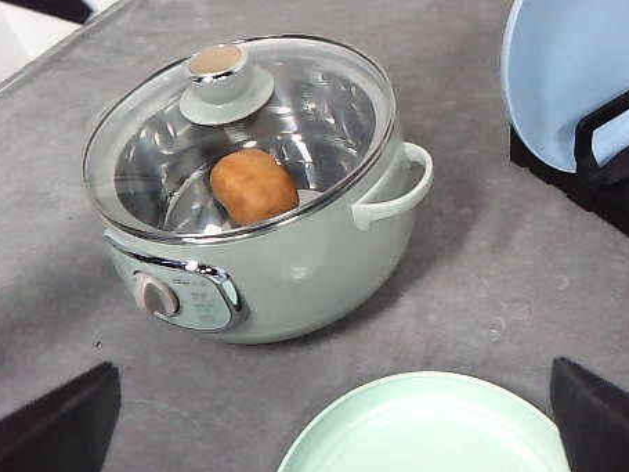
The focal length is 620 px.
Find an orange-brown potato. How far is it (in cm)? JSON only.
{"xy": [248, 180], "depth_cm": 49.3}
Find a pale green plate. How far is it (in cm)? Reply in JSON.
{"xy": [429, 467], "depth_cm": 40.2}
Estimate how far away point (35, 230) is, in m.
0.65
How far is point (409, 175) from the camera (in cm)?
46.6
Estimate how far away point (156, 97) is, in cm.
53.2
